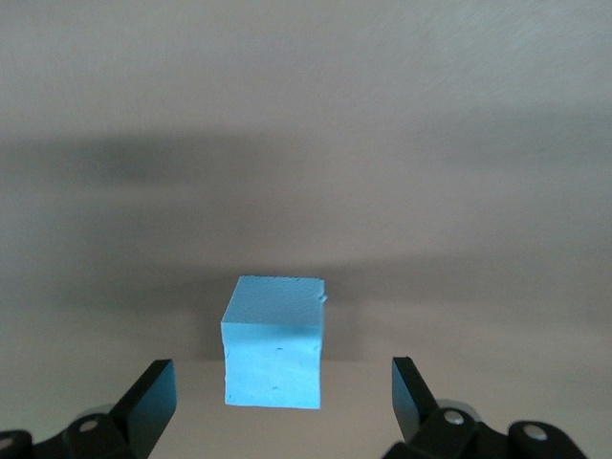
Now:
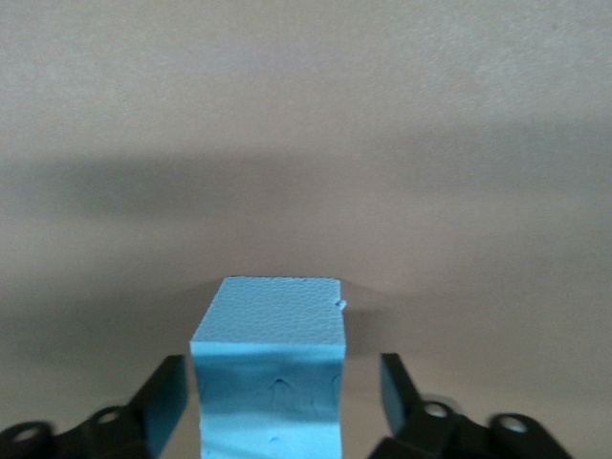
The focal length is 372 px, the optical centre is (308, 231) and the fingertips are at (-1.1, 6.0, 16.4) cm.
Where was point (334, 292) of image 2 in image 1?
[318, 289]
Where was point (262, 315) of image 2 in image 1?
[268, 305]
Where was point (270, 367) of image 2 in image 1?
[273, 340]
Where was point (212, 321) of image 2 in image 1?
[234, 308]
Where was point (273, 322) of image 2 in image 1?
[276, 310]
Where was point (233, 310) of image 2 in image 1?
[248, 301]
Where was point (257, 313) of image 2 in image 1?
[264, 303]
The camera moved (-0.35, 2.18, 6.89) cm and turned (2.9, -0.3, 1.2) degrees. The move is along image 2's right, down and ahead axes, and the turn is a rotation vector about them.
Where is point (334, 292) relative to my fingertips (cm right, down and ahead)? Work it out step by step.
Match in image 1: (318, 289)
Lens distortion: small
Without the rotation = (318, 289) rotated by (-2.9, 0.3, -1.2) degrees = (321, 308)
Shift in y = 308 - 292 = 16 px
Pixels from centre = 308 - 231 = 77 px
Depth = (focal length · move down - pixels from centre · move ahead) / shift = (372 · 2.18 - 77 · 6.89) / 16 = (810.96 - 530.53) / 16 = 280.43 / 16 = 17.5 cm
Right of the camera = (x - centre x) · depth / focal length = (334 - 308) · 17.5 / 372 = 1.2 cm
Down from the camera = (y - centre y) · depth / focal length = (292 - 231) · 17.5 / 372 = 2.9 cm
Offset = (right, down, depth) - fingertips = (1.2, 2.9, 17.5) - (-1.1, 6.0, 16.4) = (2.3, -3.1, 1.1) cm
Between the fingers? no
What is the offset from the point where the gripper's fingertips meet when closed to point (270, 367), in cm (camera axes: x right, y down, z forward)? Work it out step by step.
Match in image 1: (273, 340)
Lens distortion: small
Without the rotation = (273, 340) rotated by (-2.9, 0.3, -1.2) degrees = (277, 361)
Shift in x = 277 - 270 = 7 px, too small to triangulate
Depth by eye ≈ 13.5 cm
Right of the camera = (x - centre x) · depth / focal length = (270 - 308) · 13.5 / 372 = -1.4 cm
Down from the camera = (y - centre y) · depth / focal length = (367 - 231) · 13.5 / 372 = 4.9 cm
Offset = (right, down, depth) - fingertips = (-1.4, 4.9, 13.5) - (-1.1, 6.0, 16.4) = (-0.3, -1.1, -2.9) cm
Between the fingers? maybe
